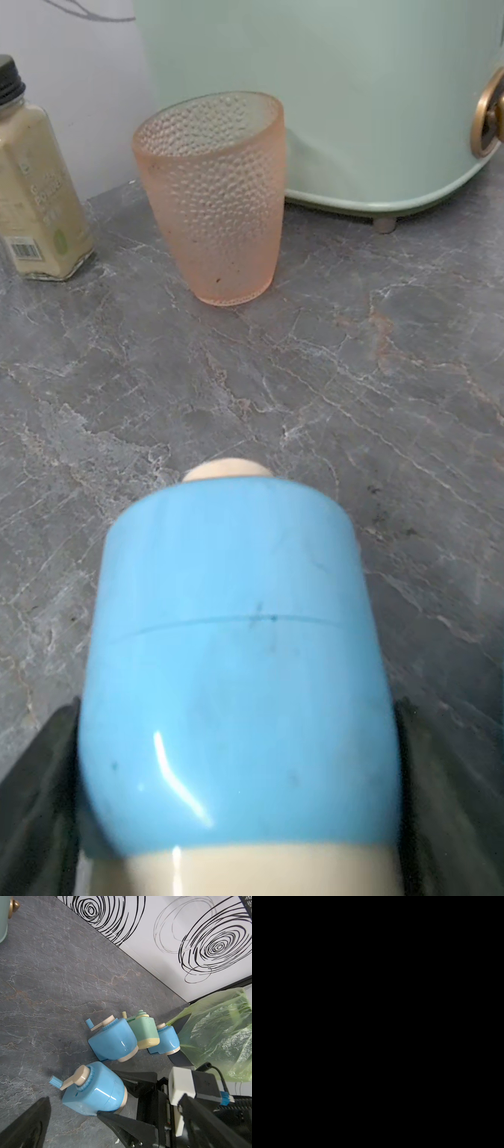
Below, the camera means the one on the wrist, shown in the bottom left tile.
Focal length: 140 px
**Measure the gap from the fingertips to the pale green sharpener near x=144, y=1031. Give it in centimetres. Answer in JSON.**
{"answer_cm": 23.2}

